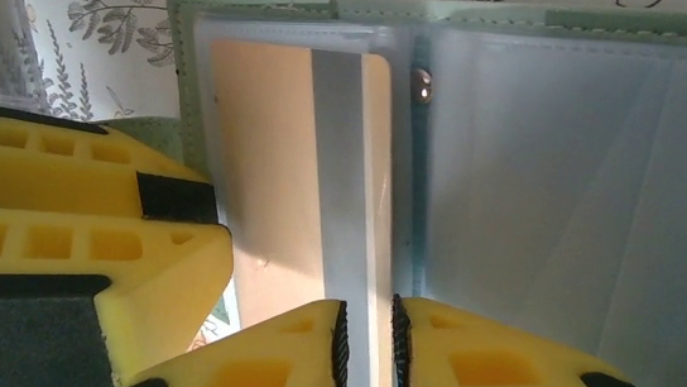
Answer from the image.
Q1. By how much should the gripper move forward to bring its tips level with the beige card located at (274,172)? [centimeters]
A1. 2.8 cm forward.

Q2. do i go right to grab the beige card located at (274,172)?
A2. No

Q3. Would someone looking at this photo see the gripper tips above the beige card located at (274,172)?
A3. No.

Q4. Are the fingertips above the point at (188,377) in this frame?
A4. Yes.

